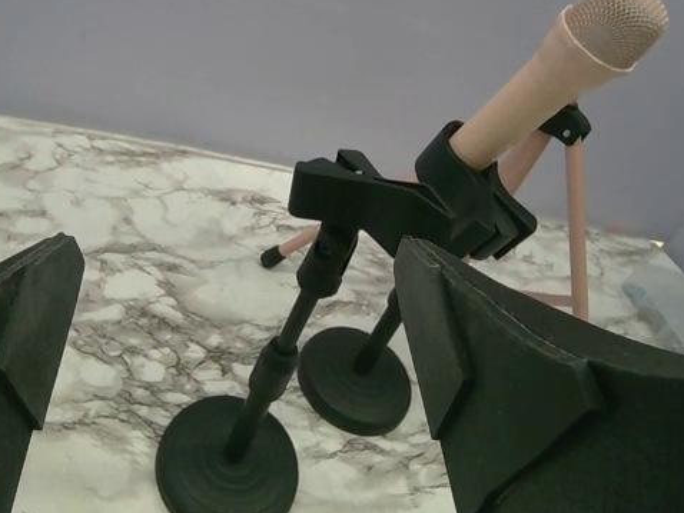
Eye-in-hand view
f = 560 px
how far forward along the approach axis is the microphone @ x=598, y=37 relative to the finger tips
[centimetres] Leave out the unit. 16.4
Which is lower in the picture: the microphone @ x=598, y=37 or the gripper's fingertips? the gripper's fingertips
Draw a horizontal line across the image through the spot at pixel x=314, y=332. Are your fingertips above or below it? above
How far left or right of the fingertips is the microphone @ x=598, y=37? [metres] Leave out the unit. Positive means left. -0.184
